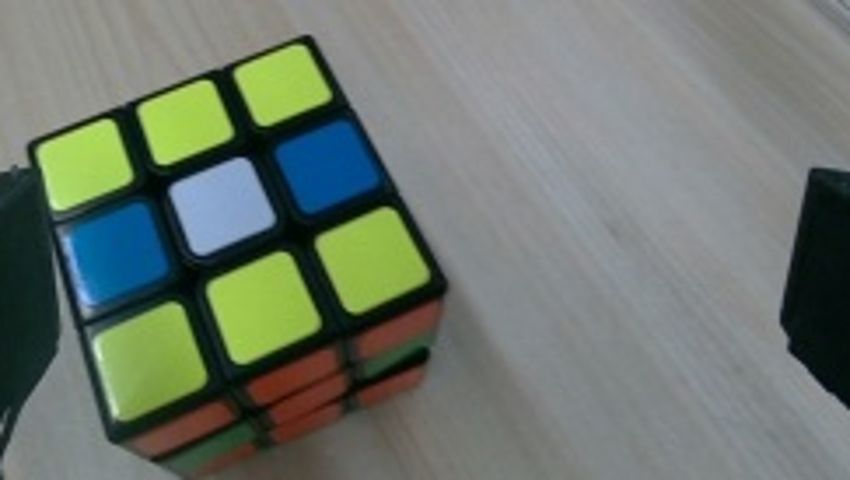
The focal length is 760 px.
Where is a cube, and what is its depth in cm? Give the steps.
Location: (253, 278)
Edge pixels: (75, 324), (401, 198)
Size in pixels = √((401 − 75)² + (324 − 198)²) = 350 px
True size ≈ 5.6 cm
Depth = focal length × true size / size in pixels = 760 × 5.6 / 350 = 12.2 cm
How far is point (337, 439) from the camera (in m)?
0.16
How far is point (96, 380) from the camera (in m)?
0.12
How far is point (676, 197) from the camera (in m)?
0.19
